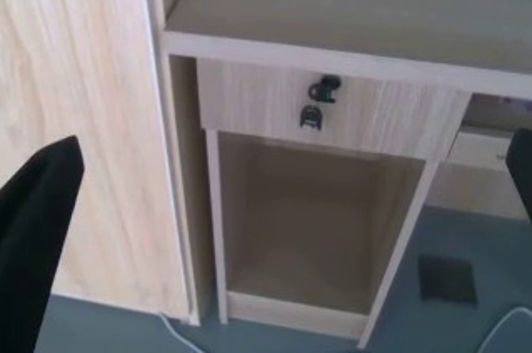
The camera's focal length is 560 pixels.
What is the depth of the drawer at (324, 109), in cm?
60.8
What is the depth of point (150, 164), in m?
0.705
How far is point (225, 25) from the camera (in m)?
0.564
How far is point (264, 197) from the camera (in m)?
1.104
